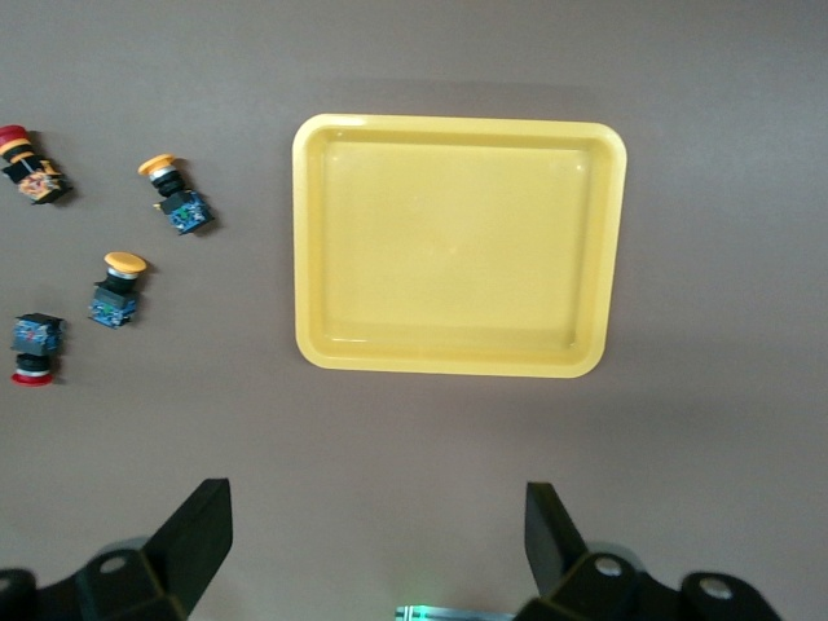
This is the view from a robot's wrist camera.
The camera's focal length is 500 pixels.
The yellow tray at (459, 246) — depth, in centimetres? roughly 54.2 cm
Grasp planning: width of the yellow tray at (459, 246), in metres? roughly 0.331 m
